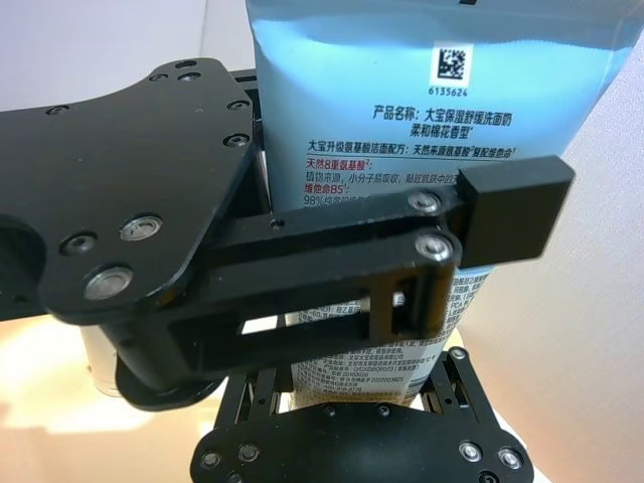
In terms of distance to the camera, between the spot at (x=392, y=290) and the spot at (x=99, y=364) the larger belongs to the spot at (x=99, y=364).
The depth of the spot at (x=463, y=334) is 37.5 cm.
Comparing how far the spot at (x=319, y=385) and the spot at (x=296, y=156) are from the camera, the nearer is the spot at (x=296, y=156).
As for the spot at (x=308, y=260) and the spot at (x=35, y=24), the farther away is the spot at (x=35, y=24).
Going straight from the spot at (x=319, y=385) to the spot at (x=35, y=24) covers 56.7 cm.
